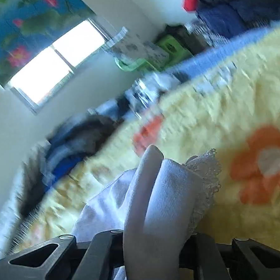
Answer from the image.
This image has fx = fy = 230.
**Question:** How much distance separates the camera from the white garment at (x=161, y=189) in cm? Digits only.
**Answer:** 10

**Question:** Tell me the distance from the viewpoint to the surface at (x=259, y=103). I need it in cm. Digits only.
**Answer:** 28

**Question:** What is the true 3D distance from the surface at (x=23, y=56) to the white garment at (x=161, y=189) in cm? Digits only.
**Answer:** 224

